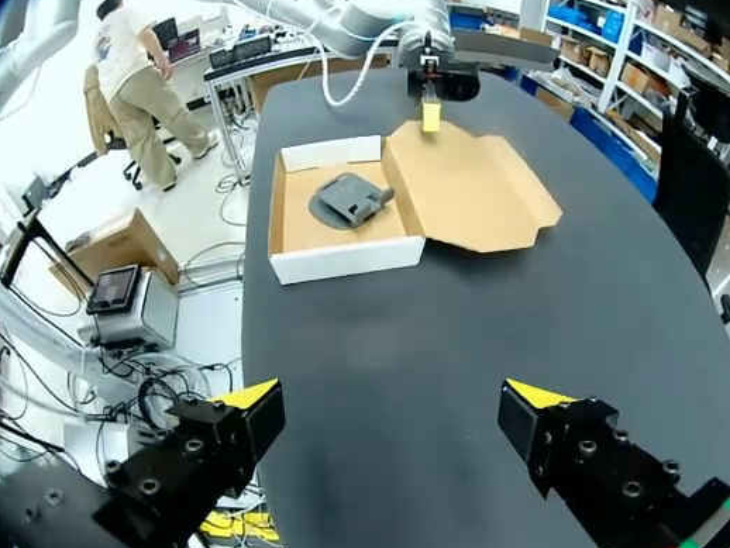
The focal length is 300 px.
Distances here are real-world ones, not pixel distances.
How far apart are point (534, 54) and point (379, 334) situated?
2511 millimetres

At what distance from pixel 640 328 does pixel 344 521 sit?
367 mm

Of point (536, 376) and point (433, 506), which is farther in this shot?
point (536, 376)

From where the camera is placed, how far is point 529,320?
25.1 centimetres

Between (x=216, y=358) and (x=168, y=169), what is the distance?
60.57 inches

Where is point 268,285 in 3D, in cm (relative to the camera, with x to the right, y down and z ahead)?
(-9.7, 1.1, 28.7)

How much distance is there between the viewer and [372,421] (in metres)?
0.210

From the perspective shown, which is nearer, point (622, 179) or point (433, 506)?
point (433, 506)

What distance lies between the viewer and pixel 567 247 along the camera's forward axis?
0.995ft

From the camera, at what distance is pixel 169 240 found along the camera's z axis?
1432 millimetres

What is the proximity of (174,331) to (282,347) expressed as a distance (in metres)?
1.006

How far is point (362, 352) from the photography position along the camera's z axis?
0.800ft

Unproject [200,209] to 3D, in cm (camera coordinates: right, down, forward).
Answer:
(-99.1, -39.0, 155.8)

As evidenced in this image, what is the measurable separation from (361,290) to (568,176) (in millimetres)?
403

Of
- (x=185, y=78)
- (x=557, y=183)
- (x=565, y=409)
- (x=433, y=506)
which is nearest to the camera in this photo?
(x=565, y=409)

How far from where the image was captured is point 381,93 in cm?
57.3

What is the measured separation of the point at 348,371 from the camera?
9.25 inches

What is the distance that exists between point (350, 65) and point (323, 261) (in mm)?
1473

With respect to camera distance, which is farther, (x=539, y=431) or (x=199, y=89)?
(x=199, y=89)

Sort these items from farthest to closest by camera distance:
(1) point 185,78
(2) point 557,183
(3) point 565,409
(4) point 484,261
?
(1) point 185,78 → (2) point 557,183 → (4) point 484,261 → (3) point 565,409

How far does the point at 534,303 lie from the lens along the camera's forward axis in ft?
0.857

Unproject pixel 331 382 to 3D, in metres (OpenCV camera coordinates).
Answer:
(-0.028, 0.088, 0.230)

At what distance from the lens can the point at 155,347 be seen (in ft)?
2.938
